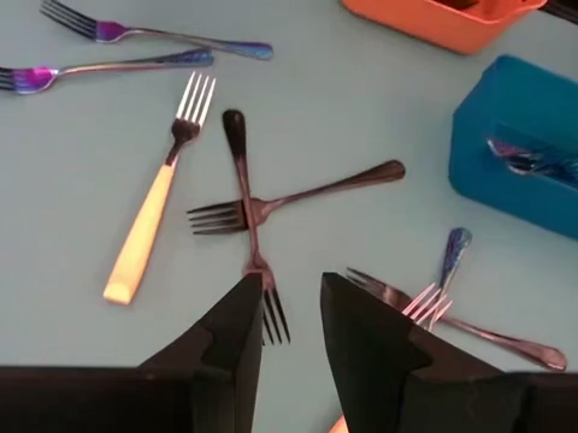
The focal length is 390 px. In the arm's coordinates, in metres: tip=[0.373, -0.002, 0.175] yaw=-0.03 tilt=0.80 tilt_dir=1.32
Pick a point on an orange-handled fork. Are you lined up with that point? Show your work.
Orange-handled fork: pixel (154, 206)
Where the gripper would land if lowered straight down: (213, 351)
Gap right in the picture: about -0.049 m
Gap up in the picture: about 0.102 m
Picture right, in the arm's axes = (cos(yaw), sin(yaw)) = (cos(-0.03), sin(-0.03)) = (1.000, -0.030)
Picture up, in the arm's axes = (-sin(yaw), cos(yaw)) = (0.030, 1.000)
Move = gap right * picture right + gap up * picture up = -0.049 * (1.000, -0.030) + 0.102 * (0.030, 1.000) = (-0.046, 0.103) m
Goal = tip + move = (0.373, -0.002) + (-0.046, 0.103) = (0.327, 0.101) m
Length of the move = sqrt((-0.046)^2 + 0.103^2) = 0.113 m
Lined up (within 0.02 m)? 0.113 >= 0.02, so no
